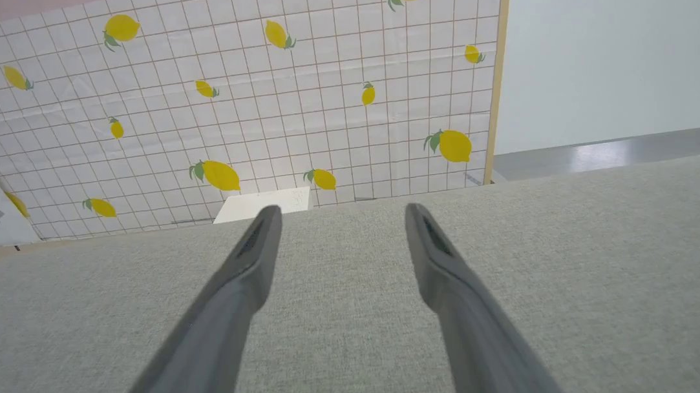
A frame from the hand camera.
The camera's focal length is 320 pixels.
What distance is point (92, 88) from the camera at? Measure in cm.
The camera is 66.2 centimeters from point (92, 88).
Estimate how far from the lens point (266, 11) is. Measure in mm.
Around 632 millimeters.
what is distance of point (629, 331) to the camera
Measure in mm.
About 151 millimeters from the camera.
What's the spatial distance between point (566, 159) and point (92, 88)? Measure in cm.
That's roughly 139.6 centimeters.
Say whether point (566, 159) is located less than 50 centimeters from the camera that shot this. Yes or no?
no
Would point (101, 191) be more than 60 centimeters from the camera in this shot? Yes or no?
yes
